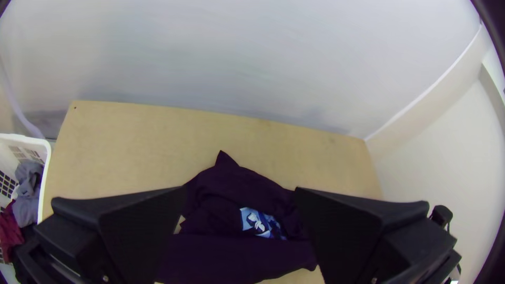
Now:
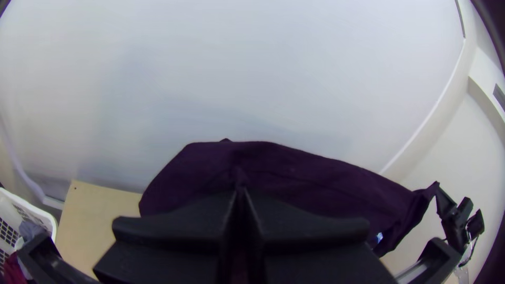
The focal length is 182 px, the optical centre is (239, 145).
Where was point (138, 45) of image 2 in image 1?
out of view
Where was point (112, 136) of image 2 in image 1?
[120, 43]
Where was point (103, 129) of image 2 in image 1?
[111, 37]
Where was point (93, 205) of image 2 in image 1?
[93, 120]
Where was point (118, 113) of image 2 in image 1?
[129, 16]
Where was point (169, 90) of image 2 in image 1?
out of view
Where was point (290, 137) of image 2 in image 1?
[305, 52]
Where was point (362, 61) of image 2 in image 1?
out of view
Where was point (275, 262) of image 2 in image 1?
on the gripper
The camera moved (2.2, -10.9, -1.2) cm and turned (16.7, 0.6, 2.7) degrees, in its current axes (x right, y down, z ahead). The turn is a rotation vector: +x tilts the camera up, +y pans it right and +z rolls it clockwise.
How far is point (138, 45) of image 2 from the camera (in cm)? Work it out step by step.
In image 1: out of view, so can't triangulate
Depth ≈ 25.2 cm
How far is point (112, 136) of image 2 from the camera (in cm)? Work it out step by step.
In image 1: (120, 43)
Lens distortion: too large to triangulate
Depth ≈ 38.5 cm
